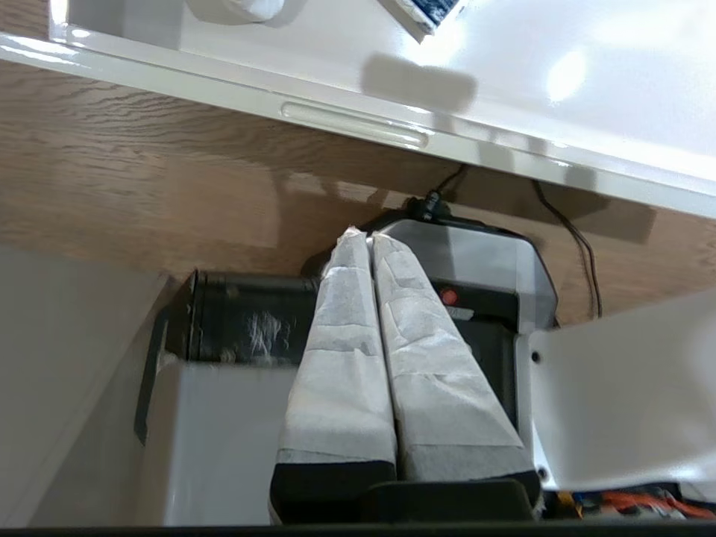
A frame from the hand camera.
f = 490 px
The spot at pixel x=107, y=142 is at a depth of 93.7 centimeters.
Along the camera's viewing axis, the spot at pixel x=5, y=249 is 95.4 centimeters out.
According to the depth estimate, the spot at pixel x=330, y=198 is 104.5 centimeters from the camera.
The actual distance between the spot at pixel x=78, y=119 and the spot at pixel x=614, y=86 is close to 91.9 centimeters.
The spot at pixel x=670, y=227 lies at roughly 120.0 centimeters from the camera.
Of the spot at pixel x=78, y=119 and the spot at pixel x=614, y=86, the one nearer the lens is the spot at pixel x=614, y=86.
